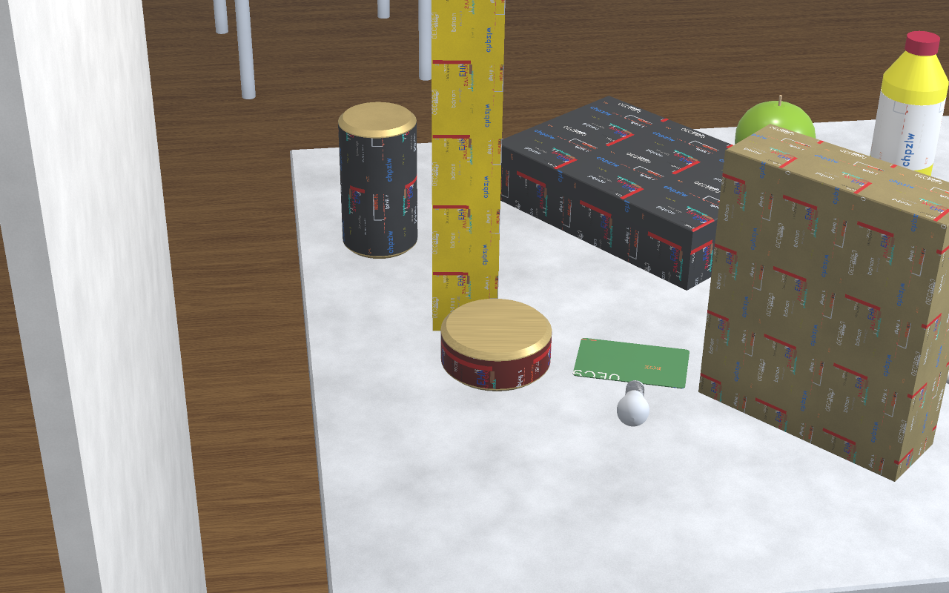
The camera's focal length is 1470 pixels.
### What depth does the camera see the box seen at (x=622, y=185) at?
1277 millimetres.

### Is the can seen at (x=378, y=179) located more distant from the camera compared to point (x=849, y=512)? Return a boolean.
True

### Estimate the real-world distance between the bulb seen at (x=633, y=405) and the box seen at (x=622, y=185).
279 millimetres.

